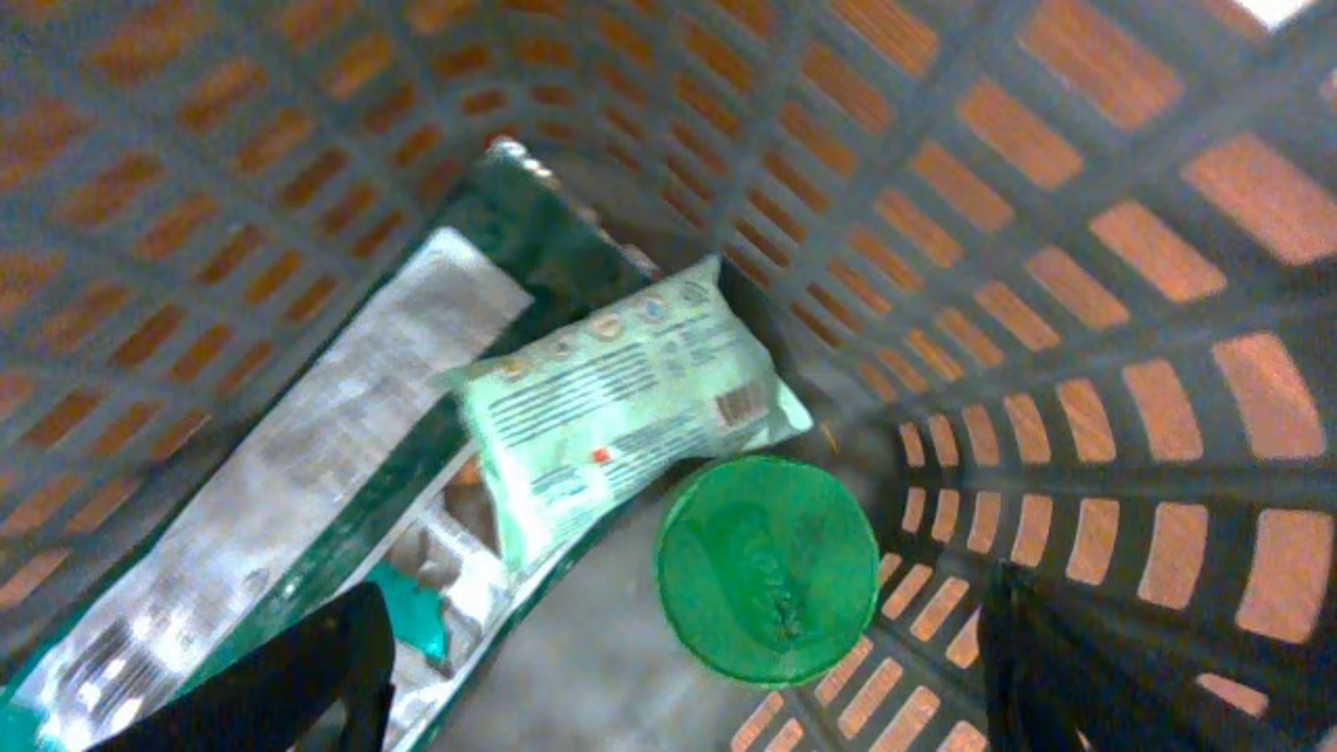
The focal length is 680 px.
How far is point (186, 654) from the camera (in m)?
0.25
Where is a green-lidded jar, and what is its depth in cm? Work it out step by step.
Position in the image: (767, 546)
Edge pixels: (766, 456), (766, 686)
Apparent span = 686 - 456 = 230 px
Physical span ≈ 6.3 cm
Distance = focal length · physical span / apparent span = 680 · 6.3 / 230 = 18.6 cm
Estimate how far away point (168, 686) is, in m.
0.25
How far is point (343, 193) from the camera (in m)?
0.23
